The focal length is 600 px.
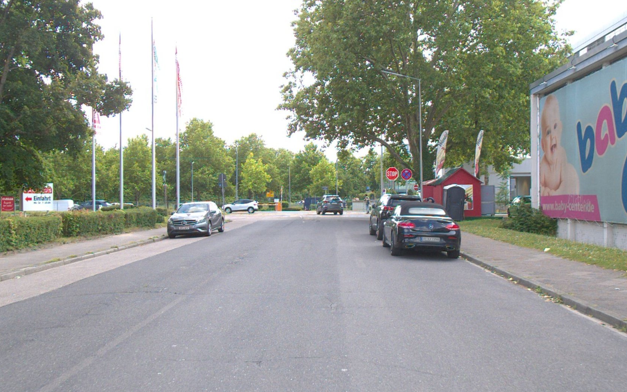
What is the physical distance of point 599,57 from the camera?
24.4 metres

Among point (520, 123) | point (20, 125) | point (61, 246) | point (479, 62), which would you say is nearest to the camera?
point (61, 246)

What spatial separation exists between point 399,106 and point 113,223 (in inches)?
979

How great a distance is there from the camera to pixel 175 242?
2233 centimetres

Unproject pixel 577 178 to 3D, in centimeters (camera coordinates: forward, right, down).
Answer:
(2734, 1189, -73)

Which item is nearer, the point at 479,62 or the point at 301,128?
the point at 479,62

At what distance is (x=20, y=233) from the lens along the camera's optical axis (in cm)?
1790

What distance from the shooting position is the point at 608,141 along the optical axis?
79.3ft

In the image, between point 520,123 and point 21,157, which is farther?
point 520,123

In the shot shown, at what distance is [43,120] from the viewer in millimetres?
30992

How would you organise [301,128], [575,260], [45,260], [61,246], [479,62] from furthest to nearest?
[301,128]
[479,62]
[61,246]
[45,260]
[575,260]

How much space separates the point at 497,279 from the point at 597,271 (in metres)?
2.00

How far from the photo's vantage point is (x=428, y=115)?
46.0 metres

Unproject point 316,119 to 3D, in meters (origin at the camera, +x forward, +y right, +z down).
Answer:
(48.51, 0.23, -5.88)

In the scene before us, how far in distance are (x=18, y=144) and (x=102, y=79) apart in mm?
11152

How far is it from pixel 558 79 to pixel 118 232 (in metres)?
21.3

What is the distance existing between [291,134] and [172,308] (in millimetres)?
40027

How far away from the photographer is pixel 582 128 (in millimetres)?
26683

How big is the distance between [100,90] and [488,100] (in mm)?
22404

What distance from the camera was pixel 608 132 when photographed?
24166 mm

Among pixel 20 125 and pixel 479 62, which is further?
pixel 479 62

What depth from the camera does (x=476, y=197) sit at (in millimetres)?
38052

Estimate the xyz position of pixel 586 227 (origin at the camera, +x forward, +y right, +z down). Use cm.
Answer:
(2715, 1223, 134)
